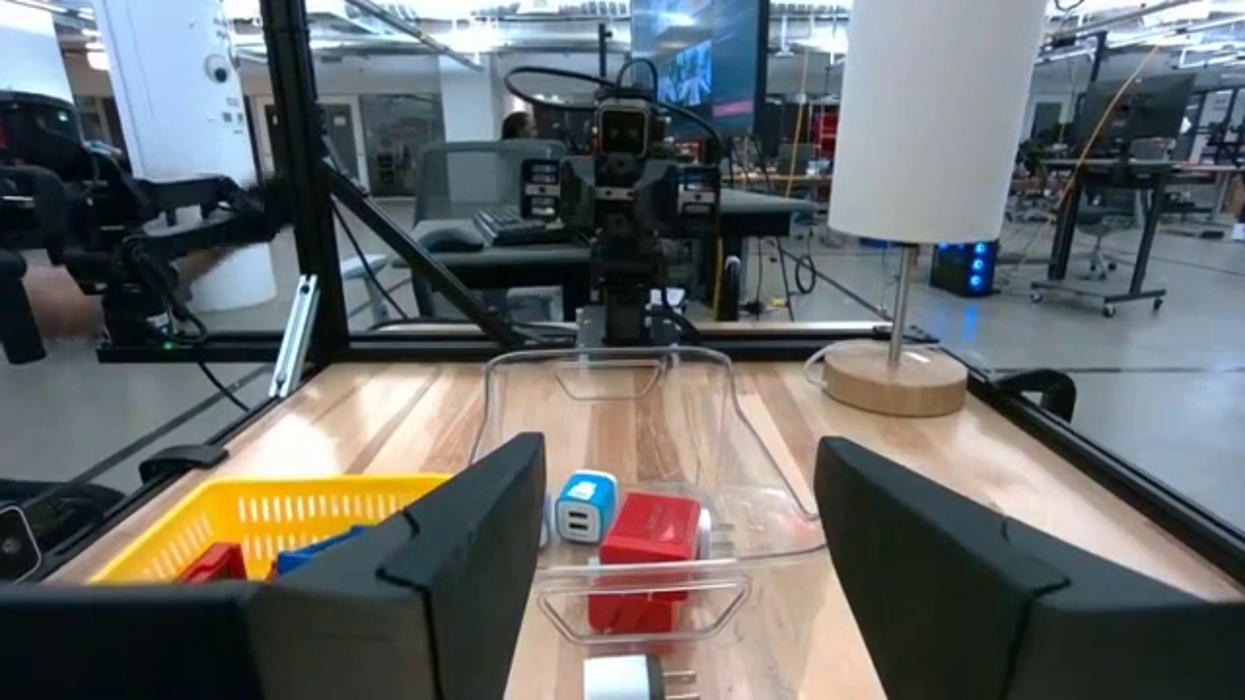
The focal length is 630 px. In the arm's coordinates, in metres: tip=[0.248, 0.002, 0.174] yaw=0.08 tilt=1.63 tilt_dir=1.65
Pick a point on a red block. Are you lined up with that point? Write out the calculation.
Red block: at (652, 529)
Going straight down, the gripper lands: below the picture
Offset right in the picture ≈ 0.003 m
Offset up in the picture ≈ 0.189 m
Picture right, in the arm's axes = (cos(yaw), sin(yaw)) = (cos(0.08), sin(0.08)) = (0.997, 0.080)
Picture up, in the arm's axes = (-sin(yaw), cos(yaw)) = (-0.080, 0.997)
Move = offset right × picture right + offset up × picture up = 0.003 × (0.997, 0.080) + 0.189 × (-0.080, 0.997) = (-0.012, 0.189) m
Goal = tip + move = (0.248, 0.002) + (-0.012, 0.189) = (0.236, 0.191) m
Length of the move = √((-0.012)² + 0.189²) = 0.189 m
Lined up (within 0.02 m)? 0.189 ≥ 0.02, so no
